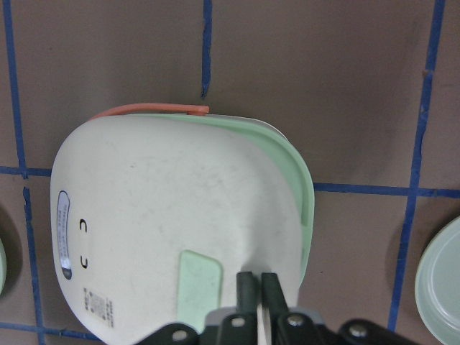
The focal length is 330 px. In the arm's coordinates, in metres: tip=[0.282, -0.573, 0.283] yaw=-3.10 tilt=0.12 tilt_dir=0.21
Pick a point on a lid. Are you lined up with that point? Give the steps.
Lid: pixel (438, 272)
Where the gripper would land: (258, 271)
Error right in the image ≈ 0.221 m
Error up in the image ≈ -0.103 m
Image right, in the arm's axes = (cos(yaw), sin(yaw)) = (cos(-3.10), sin(-3.10)) = (-0.999, -0.042)
Image up, in the arm's axes = (-sin(yaw), cos(yaw)) = (0.042, -0.999)
Move = error right × image right + error up × image up = 0.221 × (-0.999, -0.042) + (-0.103) × (0.042, -0.999) = (-0.225, 0.094) m
Goal = tip + move = (0.282, -0.573) + (-0.225, 0.094) = (0.057, -0.479) m
Distance to move = √((-0.225)² + 0.094²) = 0.244 m
Lined up (within 0.02 m)? 0.244 ≥ 0.02, so no
